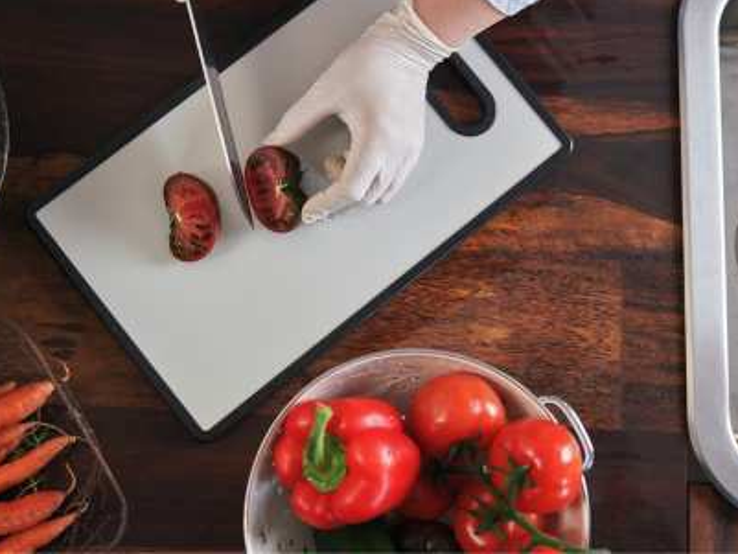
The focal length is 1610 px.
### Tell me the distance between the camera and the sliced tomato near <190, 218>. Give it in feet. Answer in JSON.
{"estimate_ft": 4.0}

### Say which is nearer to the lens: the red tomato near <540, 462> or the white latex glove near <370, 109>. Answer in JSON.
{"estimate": "red tomato"}

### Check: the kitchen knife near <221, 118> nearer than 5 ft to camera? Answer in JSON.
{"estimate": true}

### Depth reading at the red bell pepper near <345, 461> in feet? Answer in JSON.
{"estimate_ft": 3.6}

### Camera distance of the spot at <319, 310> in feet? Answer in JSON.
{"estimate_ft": 4.1}

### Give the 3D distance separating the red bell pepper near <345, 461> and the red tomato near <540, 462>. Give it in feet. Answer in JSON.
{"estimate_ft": 0.4}

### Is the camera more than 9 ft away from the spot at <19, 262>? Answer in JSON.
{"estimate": false}

